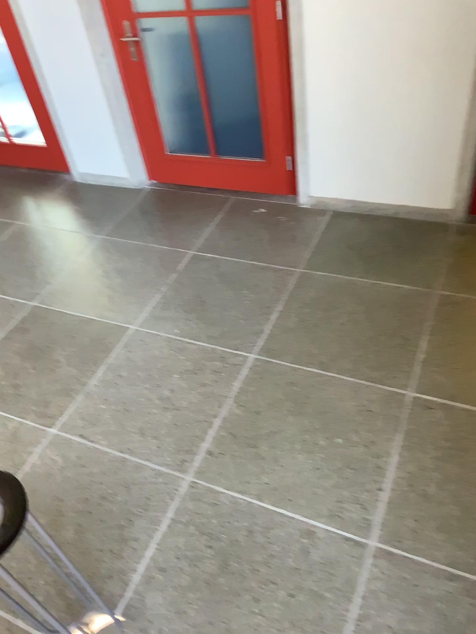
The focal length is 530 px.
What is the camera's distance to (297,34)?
108 inches

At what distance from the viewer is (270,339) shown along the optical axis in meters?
2.59

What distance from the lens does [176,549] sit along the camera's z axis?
1882 millimetres

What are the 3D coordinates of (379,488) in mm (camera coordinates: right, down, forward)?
(527, 658, 1949)

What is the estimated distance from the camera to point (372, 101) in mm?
2816

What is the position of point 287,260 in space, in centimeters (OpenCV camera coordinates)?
(29, -29, 303)

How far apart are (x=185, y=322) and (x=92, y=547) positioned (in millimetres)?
1191

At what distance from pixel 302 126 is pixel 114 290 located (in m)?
1.45

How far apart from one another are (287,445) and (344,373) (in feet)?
1.46

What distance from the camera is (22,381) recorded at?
2604 mm

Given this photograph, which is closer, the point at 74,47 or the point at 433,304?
the point at 433,304

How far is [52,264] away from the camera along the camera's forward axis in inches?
131

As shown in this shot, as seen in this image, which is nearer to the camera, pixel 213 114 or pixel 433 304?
pixel 433 304

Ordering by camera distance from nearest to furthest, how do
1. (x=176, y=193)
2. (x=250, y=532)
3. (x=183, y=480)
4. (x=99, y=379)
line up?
(x=250, y=532) < (x=183, y=480) < (x=99, y=379) < (x=176, y=193)

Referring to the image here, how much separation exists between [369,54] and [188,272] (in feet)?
4.89

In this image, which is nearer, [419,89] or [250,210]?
[419,89]

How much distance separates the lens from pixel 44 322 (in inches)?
115

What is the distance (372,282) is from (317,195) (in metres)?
0.82

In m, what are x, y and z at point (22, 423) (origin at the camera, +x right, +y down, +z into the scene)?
(-0.98, 0.52, 2.41)

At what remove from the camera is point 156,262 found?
3178 millimetres

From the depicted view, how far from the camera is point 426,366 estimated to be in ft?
7.62

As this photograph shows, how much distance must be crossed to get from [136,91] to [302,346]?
207 centimetres

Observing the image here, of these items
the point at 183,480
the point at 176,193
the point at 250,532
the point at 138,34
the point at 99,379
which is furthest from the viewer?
the point at 176,193
